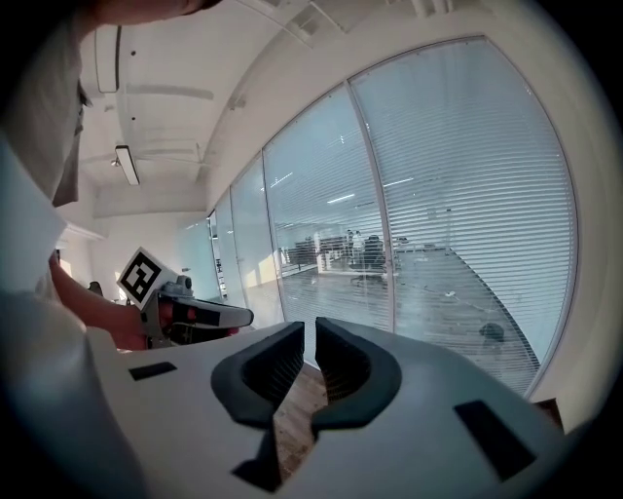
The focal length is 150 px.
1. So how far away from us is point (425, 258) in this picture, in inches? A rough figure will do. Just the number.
25
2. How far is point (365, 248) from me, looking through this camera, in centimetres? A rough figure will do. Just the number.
84
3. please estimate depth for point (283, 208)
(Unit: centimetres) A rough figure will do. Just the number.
129
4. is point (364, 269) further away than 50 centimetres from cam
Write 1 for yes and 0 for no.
1
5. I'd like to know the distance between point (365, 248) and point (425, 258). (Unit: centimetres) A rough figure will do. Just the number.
34
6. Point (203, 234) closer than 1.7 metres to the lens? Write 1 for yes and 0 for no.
0
